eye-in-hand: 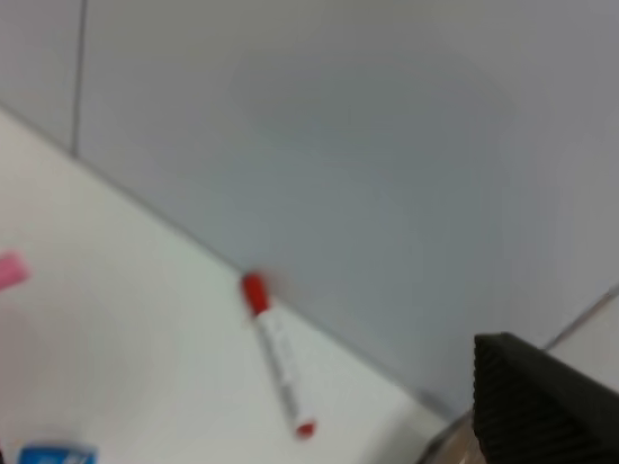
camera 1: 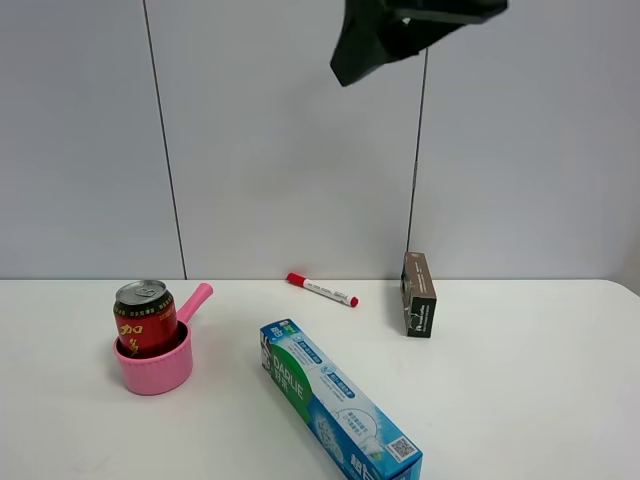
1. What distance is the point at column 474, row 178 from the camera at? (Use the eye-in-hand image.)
The point at column 474, row 178 sits about 0.357 meters away.
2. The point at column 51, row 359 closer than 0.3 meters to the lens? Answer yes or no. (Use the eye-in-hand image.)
no
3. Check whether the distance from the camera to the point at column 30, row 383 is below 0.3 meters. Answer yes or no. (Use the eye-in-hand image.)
no
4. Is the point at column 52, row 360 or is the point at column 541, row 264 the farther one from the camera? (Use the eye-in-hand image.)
The point at column 52, row 360 sits farther back.
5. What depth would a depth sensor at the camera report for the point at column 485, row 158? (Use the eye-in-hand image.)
It's roughly 0.344 meters from the lens.
